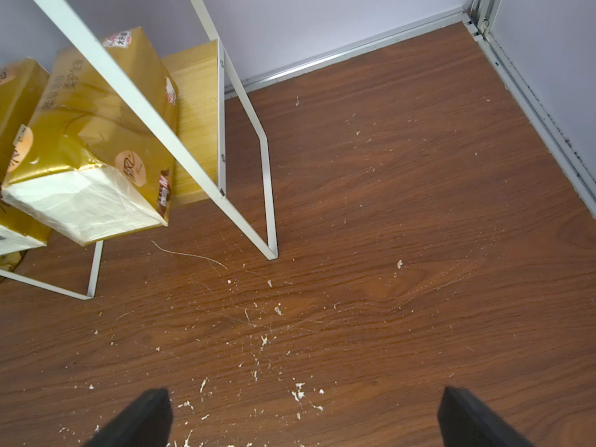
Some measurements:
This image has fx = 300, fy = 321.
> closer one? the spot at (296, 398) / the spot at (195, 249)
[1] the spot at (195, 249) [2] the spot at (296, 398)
2
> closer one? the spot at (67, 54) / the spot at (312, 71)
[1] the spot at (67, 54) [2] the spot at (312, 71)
1
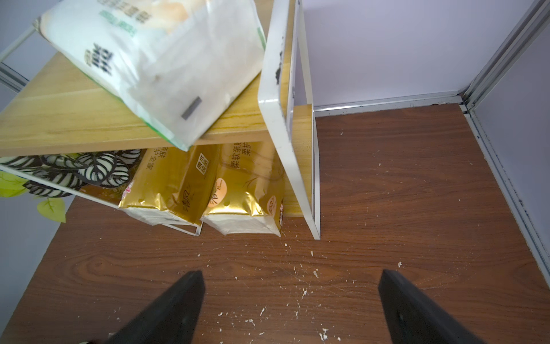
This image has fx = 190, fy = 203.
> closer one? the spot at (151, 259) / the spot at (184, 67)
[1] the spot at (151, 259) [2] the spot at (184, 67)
2
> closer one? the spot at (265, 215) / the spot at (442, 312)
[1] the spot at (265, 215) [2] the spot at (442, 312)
2
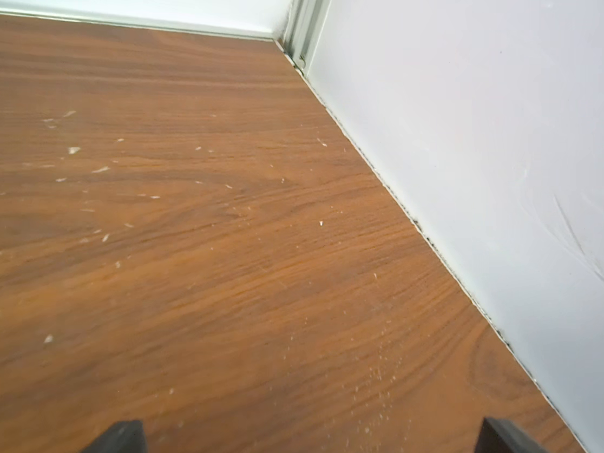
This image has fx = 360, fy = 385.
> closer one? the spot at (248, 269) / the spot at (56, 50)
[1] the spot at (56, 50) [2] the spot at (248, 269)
2
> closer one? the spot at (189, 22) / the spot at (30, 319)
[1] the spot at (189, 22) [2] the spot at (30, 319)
2
